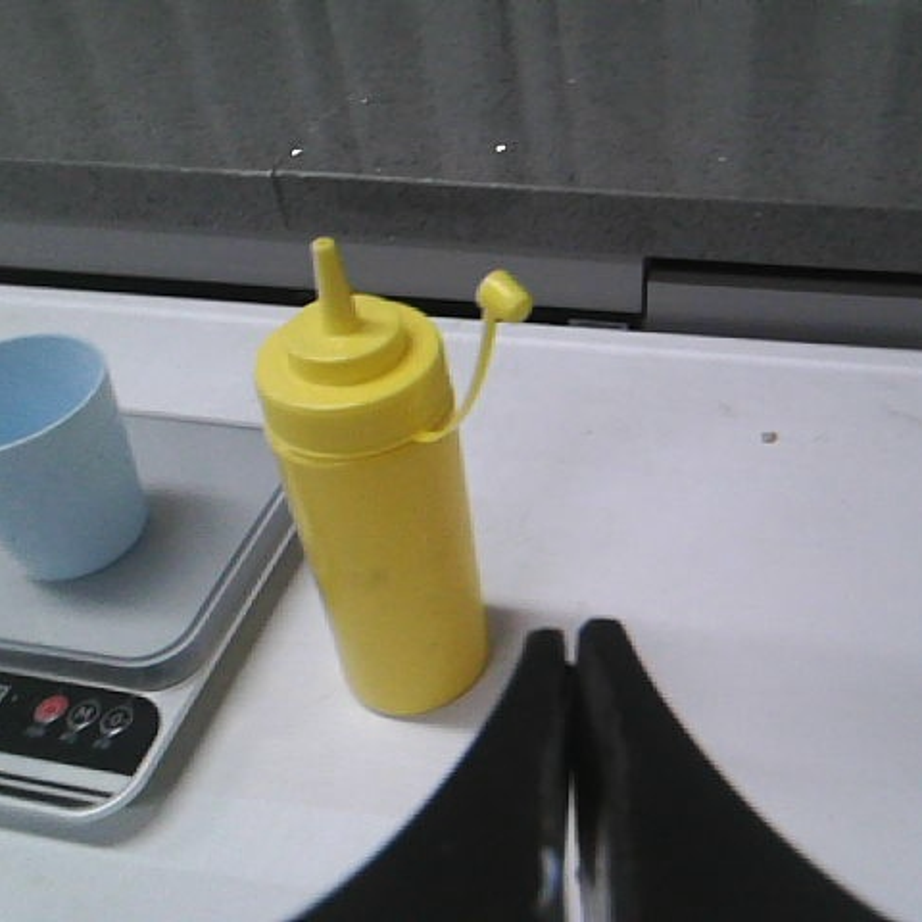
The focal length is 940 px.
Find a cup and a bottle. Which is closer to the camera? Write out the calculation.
Cup: at (52, 485), depth ~ 36.4 cm
Bottle: at (363, 417), depth ~ 29.0 cm
Depths: 29.0 < 36.4
Closer to the camera: bottle
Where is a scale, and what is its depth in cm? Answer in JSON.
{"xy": [87, 671], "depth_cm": 37.9}
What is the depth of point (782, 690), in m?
0.393
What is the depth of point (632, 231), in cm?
54.0
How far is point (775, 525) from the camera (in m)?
0.464
